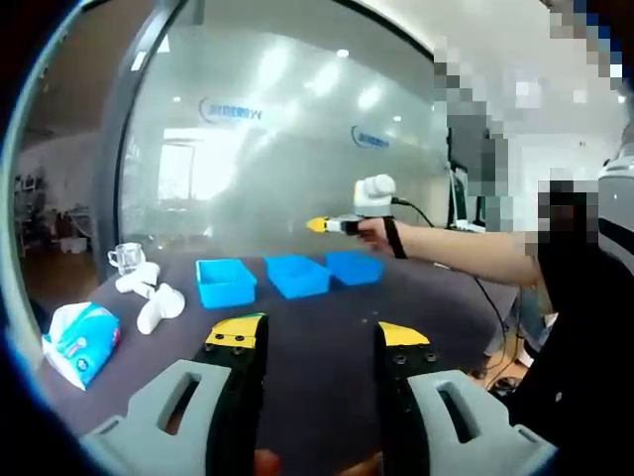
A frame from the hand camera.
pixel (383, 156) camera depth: 37.3 inches
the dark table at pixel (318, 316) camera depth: 15.4 inches
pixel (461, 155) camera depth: 27.9 inches
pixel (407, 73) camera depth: 37.4 inches
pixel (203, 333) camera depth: 11.1 inches
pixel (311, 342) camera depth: 12.0 inches
